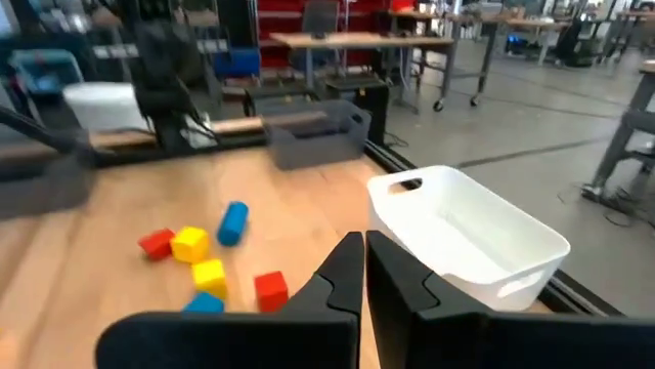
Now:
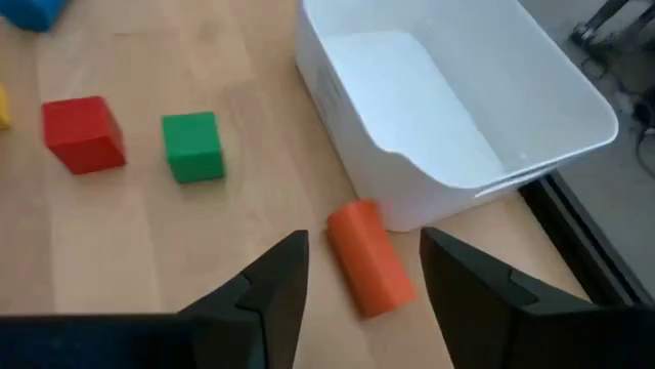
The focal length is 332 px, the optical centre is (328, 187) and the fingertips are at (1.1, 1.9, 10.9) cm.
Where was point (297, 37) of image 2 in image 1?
[371, 224]
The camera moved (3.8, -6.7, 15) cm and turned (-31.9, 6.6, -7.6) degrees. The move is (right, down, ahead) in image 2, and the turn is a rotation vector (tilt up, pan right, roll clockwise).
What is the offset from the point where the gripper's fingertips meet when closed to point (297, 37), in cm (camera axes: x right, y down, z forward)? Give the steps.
Match in image 1: (371, 224)
Lens distortion: small
With the camera's turn undone = (371, 224) rotated by (31.9, -6.6, 7.6) degrees = (341, 33)
Parallax in x = 341 - 297 = 44 px
Pixels from centre = 341 - 328 = 13 px
Depth = (focal length × move right - pixels from centre × move ahead) / parallax = (332 × 3.8 - 13 × 15) / 44 = (1261.6 - 195) / 44 = 1066.6 / 44 = 24.2 cm
Right of the camera = (x - centre x) × depth / focal length = (297 - 328) × 24.2 / 332 = -2.3 cm
Down from the camera = (y - centre y) × depth / focal length = (37 - 187) × 24.2 / 332 = -10.9 cm
From the fingertips = (right, down, depth) - fingertips = (-2.3, -10.9, 24.2) - (1.1, 1.9, 10.9) = (-3.4, -12.8, 13.3) cm
Would closing now pinch that exact spot? no
